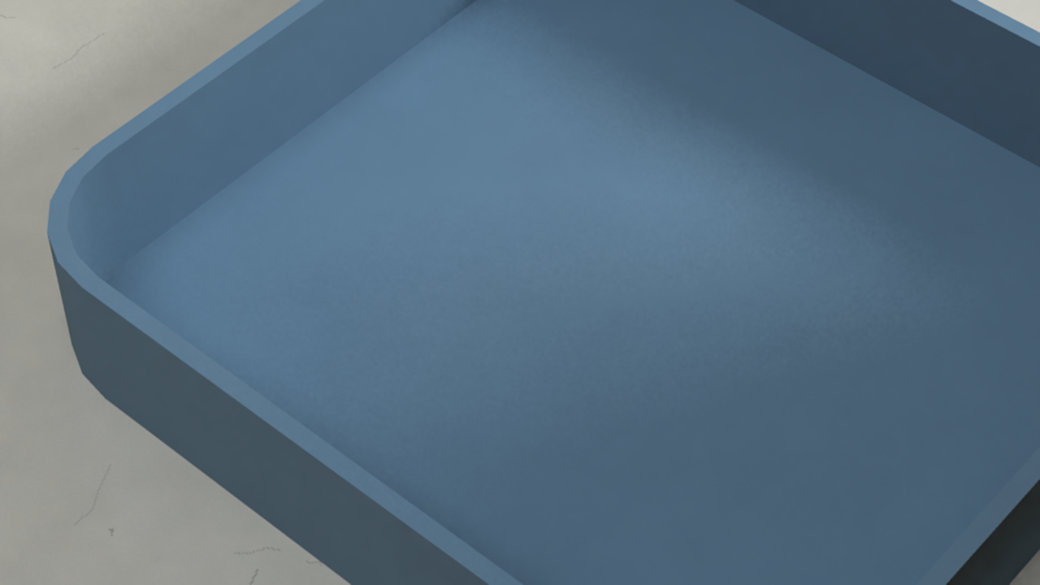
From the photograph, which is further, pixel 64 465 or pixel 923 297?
pixel 923 297

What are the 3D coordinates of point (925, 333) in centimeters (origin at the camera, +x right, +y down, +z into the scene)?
(13.6, 1.4, 75.1)

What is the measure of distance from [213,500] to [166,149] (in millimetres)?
126

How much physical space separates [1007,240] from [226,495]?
0.285 m

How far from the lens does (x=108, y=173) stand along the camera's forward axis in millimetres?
738

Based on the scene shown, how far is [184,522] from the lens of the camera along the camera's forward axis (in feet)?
2.300

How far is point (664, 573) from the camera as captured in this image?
68.6 centimetres

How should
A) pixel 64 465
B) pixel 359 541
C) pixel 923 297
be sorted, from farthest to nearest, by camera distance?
1. pixel 923 297
2. pixel 64 465
3. pixel 359 541

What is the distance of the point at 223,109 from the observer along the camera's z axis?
769 millimetres

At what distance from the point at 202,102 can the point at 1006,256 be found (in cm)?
28.1

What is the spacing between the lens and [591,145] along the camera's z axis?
0.810 meters

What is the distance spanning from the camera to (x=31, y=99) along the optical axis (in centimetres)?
82.8

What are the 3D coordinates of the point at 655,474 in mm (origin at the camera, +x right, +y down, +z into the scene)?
(43, 58, 711)

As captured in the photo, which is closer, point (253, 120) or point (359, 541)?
point (359, 541)

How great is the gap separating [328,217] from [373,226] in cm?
1.6

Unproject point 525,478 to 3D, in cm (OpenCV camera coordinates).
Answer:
(0.2, 5.9, 71.0)

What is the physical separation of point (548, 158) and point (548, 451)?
0.133 m

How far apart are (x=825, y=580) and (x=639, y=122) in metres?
0.207

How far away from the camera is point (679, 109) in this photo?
823 millimetres

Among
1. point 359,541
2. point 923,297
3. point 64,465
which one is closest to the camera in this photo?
point 359,541

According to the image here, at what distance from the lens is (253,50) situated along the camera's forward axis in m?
0.766

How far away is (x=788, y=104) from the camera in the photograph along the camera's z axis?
32.47 inches
